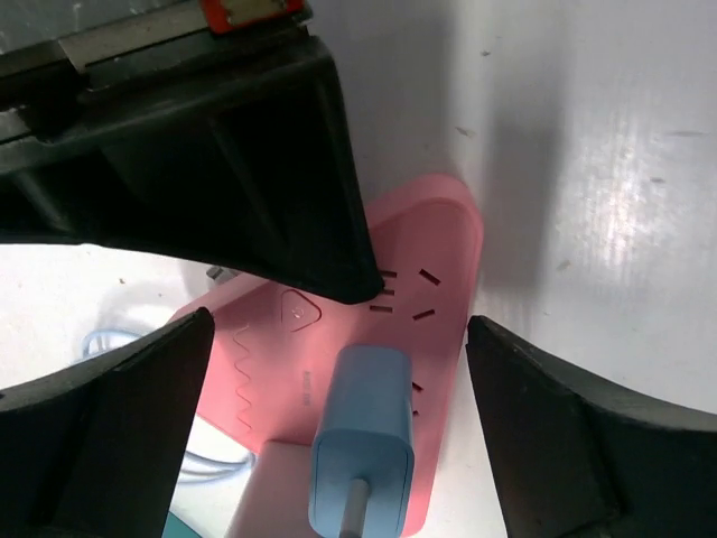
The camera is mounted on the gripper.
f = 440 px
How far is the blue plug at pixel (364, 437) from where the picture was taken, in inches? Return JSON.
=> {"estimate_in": 4.6}
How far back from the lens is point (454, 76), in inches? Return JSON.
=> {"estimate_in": 5.7}
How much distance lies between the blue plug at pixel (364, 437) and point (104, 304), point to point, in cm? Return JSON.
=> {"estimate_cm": 18.0}
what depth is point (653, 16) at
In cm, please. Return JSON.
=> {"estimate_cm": 12.4}
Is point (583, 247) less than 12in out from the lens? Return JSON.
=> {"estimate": true}
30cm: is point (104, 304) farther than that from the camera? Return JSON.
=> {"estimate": false}
